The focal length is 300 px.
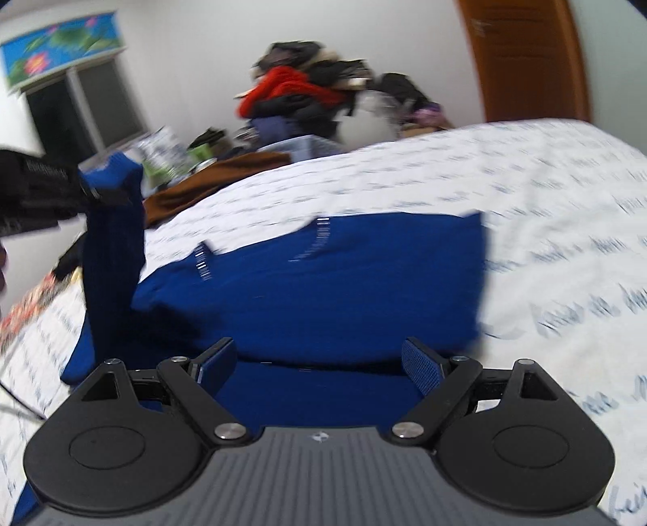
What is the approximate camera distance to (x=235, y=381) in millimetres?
192

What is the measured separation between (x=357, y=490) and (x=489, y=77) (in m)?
2.363

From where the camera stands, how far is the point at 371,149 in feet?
1.832

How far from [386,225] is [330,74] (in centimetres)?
173.3

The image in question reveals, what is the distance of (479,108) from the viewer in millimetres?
1761

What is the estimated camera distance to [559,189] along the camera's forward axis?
0.247 meters

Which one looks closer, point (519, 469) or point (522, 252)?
point (519, 469)

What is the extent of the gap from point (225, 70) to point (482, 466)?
284.5 cm

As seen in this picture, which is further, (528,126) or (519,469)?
(528,126)

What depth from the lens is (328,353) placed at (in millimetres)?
187

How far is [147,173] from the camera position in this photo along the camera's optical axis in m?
2.035

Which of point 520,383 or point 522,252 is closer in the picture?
point 520,383

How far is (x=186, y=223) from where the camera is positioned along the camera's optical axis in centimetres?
57.1

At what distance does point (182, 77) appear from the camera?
86.19 inches

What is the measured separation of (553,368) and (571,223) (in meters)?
0.159

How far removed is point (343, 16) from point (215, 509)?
2.472m

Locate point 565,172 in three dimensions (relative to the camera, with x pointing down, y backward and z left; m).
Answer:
(-0.124, -0.268, -0.304)

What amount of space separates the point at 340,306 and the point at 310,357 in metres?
0.048

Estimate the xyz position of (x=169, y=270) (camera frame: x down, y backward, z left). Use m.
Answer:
(-0.002, -0.385, 0.213)

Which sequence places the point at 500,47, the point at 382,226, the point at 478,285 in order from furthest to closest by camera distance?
the point at 500,47 → the point at 382,226 → the point at 478,285

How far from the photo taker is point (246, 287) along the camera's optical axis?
283 mm

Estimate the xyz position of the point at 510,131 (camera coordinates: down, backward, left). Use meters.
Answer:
(-0.254, -0.421, -0.340)

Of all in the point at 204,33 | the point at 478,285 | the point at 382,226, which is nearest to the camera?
the point at 478,285
